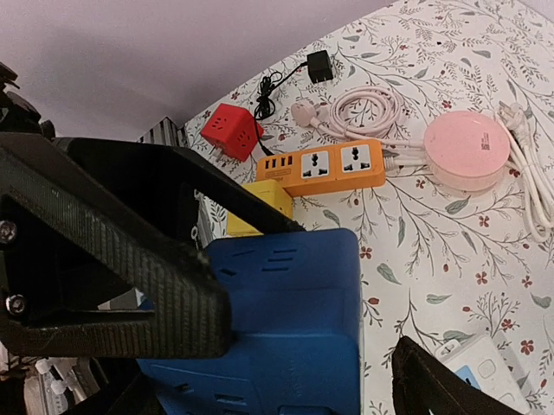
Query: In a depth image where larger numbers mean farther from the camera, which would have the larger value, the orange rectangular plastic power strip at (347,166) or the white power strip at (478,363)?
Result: the orange rectangular plastic power strip
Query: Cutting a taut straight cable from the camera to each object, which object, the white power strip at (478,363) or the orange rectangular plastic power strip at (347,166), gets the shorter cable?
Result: the white power strip
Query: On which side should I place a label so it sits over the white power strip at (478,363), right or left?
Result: right
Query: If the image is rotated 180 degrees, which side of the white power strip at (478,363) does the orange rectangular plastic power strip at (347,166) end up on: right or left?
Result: right
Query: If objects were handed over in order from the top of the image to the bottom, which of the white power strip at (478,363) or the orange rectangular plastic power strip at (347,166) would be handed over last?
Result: the white power strip
